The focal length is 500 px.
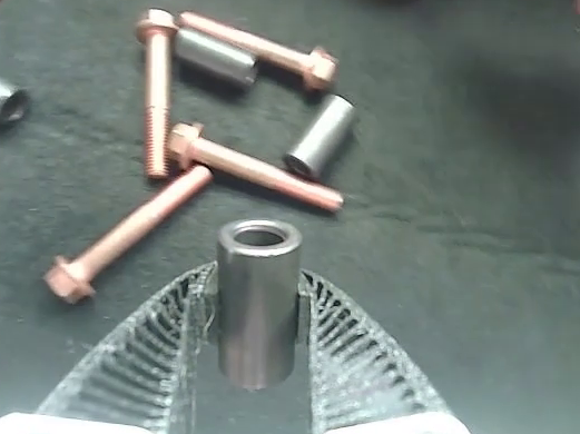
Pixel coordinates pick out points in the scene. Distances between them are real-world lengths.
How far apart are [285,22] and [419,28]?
0.064 metres

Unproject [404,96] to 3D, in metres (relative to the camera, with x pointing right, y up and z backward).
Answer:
(0.053, 0.056, -0.236)

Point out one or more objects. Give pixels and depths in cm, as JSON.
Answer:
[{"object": "grey sleeve", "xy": [258, 304], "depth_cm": 11.2}]

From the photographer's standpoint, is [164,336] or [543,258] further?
[543,258]

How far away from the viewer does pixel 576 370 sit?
0.682 ft

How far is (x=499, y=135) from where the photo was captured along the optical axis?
0.234 m

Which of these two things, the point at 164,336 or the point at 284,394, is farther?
the point at 284,394

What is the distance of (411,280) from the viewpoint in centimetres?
21.4

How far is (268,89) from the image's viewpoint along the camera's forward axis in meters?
0.230

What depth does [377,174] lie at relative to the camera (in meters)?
0.226

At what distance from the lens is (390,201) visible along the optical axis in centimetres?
22.3

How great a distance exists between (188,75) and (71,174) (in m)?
0.069

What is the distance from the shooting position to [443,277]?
0.215m

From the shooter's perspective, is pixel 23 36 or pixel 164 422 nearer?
pixel 164 422

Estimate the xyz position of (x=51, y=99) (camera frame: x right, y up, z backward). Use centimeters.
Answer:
(-10.7, 5.3, -22.3)

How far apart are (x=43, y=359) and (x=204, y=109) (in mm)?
124

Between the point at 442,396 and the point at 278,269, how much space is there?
4.93 inches

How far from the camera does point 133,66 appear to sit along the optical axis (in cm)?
22.9
